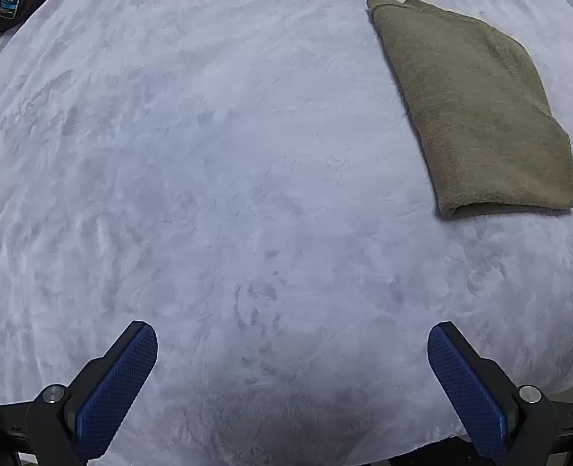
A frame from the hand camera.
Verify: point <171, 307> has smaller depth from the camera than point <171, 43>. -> Yes
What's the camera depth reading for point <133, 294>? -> ~10.7 inches
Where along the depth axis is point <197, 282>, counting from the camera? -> ~10.9 inches
